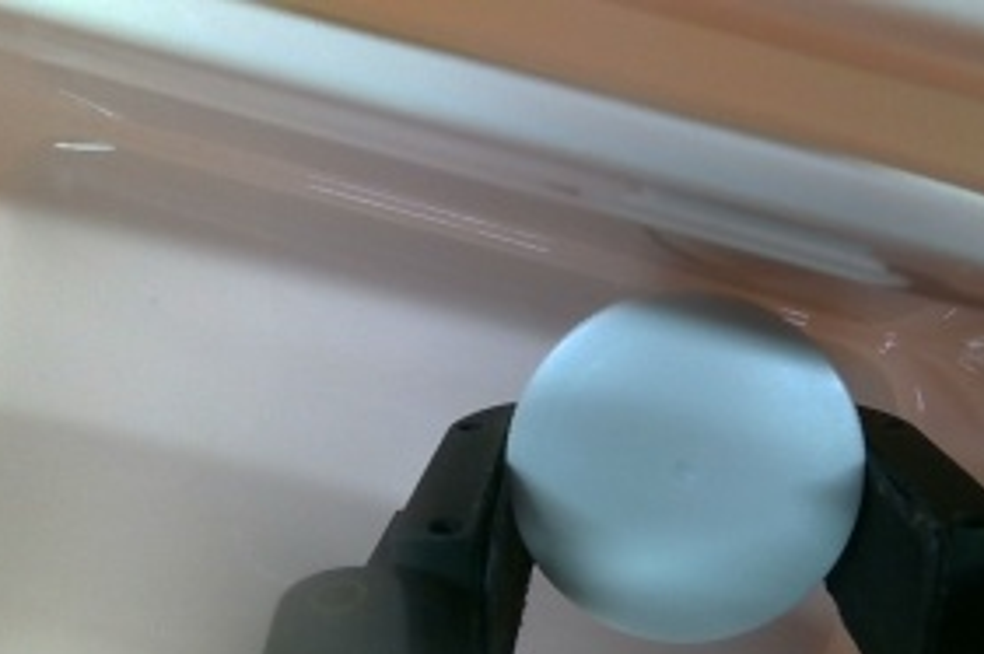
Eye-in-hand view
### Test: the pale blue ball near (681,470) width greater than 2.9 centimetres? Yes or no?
yes

